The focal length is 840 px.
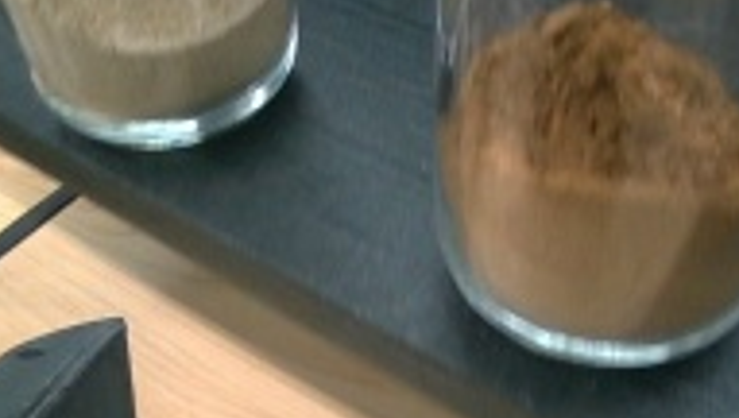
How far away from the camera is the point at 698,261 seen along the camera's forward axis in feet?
0.407

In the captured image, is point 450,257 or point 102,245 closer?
point 450,257

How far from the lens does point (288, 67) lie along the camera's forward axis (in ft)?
0.669

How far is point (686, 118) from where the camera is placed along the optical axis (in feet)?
0.357

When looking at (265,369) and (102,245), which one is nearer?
(265,369)

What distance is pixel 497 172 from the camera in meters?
0.126

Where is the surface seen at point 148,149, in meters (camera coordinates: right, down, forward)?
(-0.049, -0.013, 0.196)

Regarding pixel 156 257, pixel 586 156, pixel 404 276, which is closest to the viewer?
pixel 586 156

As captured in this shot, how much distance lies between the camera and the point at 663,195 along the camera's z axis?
11.6 centimetres

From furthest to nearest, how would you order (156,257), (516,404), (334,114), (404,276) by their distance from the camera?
(156,257), (334,114), (404,276), (516,404)

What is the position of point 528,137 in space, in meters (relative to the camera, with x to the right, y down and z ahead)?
(0.022, -0.010, 0.119)

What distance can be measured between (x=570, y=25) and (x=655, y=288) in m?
0.045

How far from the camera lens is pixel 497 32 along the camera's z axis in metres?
0.115

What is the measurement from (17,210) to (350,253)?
0.382 metres

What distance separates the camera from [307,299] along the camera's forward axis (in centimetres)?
16.5

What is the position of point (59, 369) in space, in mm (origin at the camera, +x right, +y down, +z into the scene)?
(-30, 16, 82)

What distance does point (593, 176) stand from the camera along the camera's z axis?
0.116 metres

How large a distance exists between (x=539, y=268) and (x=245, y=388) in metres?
0.290

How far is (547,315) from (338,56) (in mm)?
103

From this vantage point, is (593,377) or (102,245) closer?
(593,377)

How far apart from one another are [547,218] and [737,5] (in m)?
0.040

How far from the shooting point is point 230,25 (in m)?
0.179
